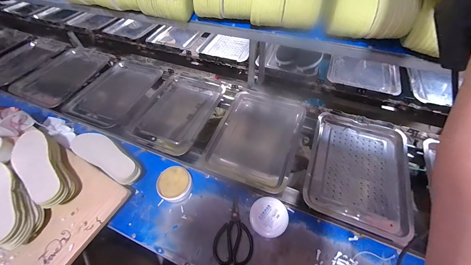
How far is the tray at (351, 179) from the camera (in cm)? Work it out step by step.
Opposite edges: (320, 114), (405, 244)
Real span: about 45.0 cm
Span in pixels = sqrt((405 - 320)^2 + (244 - 114)^2) = 155 px
Focal length: about 200 px
Depth = focal length * real span / span in pixels = 200 * 45.0 / 155 = 58.1 cm
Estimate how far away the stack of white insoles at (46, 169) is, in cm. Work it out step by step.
Opposite edges: (24, 132), (65, 203)
Real span: about 22.9 cm
Span in pixels = sqrt((65 - 24)^2 + (203 - 132)^2) = 82 px
Depth = focal length * real span / span in pixels = 200 * 22.9 / 82 = 55.9 cm
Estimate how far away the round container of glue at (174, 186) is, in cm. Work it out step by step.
Opposite edges: (174, 165), (174, 202)
Real span: about 10.9 cm
Span in pixels = 202 - 165 = 37 px
Depth = focal length * real span / span in pixels = 200 * 10.9 / 37 = 58.9 cm
